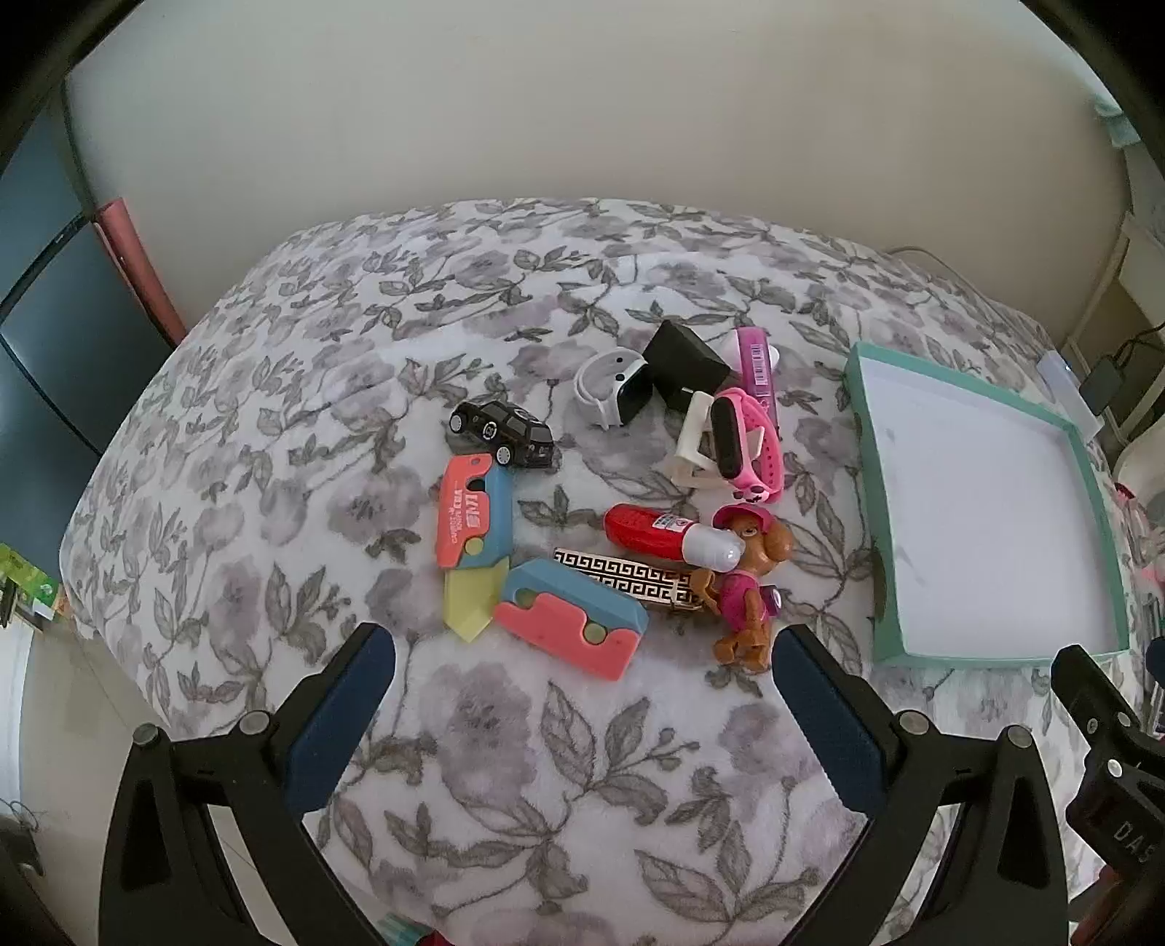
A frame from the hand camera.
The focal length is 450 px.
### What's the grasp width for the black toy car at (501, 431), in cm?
3.4 centimetres

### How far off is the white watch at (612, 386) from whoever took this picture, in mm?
270 millimetres

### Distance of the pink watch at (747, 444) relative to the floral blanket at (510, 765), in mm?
217 millimetres

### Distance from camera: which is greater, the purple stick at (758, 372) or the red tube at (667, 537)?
the purple stick

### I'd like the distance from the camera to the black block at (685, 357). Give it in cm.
26.6 centimetres

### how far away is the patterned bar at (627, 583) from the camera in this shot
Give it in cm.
22.3 centimetres

